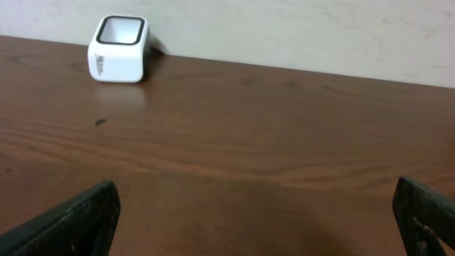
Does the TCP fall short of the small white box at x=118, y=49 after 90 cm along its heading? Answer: Nope.
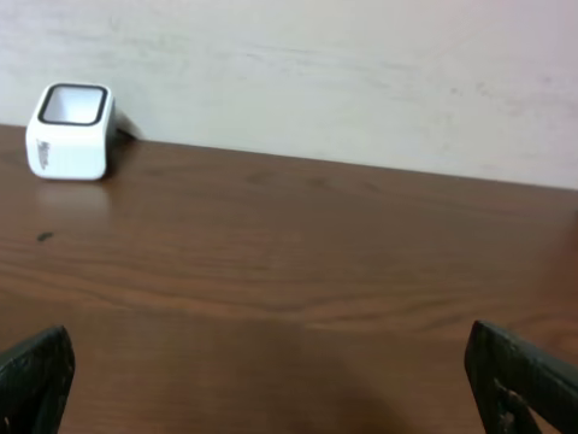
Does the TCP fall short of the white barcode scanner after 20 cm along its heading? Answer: Yep.
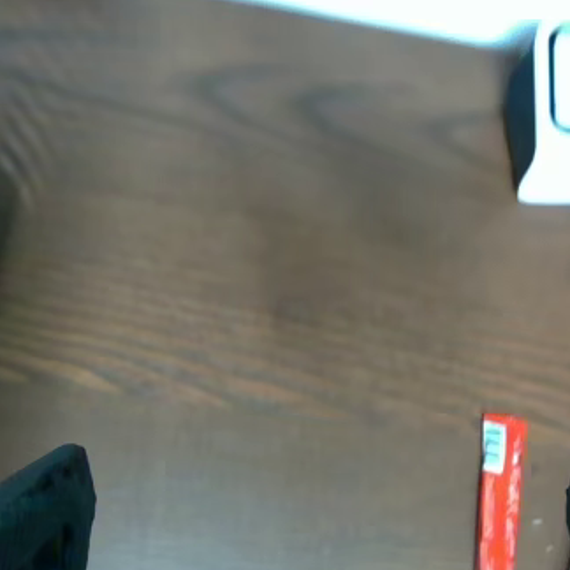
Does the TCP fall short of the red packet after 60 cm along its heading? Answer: Nope.
